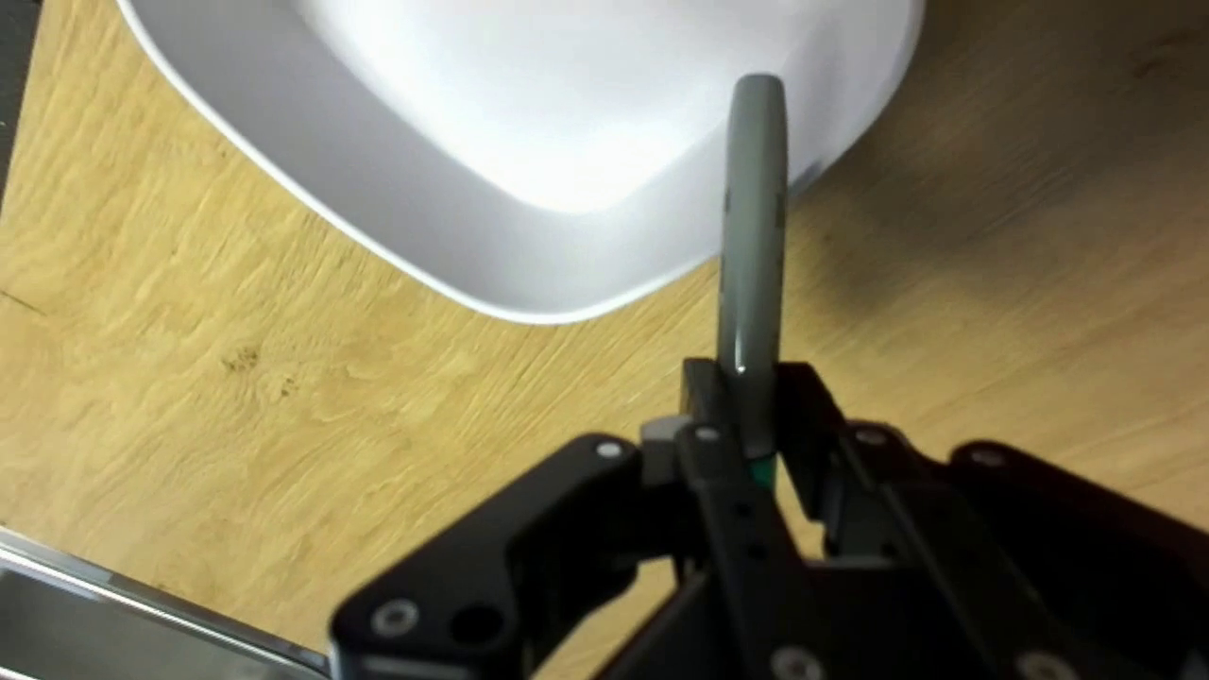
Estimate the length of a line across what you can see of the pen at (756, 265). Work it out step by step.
Actual size ≈ 1.4 cm
Edges: (720, 264), (783, 267)
Size in the image = √((783 - 720)² + (267 - 264)²) = 63 px
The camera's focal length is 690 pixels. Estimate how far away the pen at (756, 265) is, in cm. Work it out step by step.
Distance = focal length · actual size / size in the image = 690 · 1.4 / 63 = 15.3 cm
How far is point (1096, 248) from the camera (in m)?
0.26
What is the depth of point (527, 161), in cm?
25.8
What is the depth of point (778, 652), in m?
0.07
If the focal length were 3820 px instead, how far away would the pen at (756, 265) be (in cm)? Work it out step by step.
Distance = focal length · actual size / size in the image = 3820 · 1.4 / 63 = 84.9 cm
